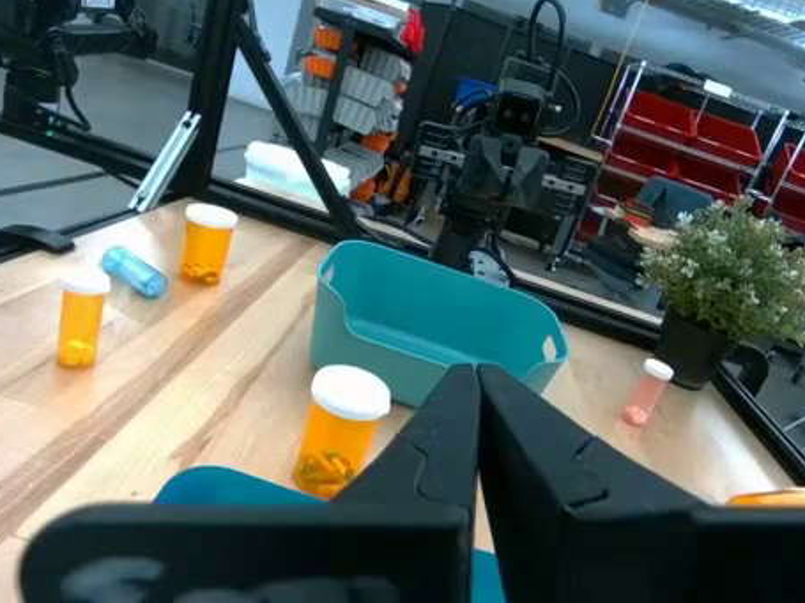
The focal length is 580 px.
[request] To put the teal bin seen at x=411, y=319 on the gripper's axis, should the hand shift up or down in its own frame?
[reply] down
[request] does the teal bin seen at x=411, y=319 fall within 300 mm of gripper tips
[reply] no
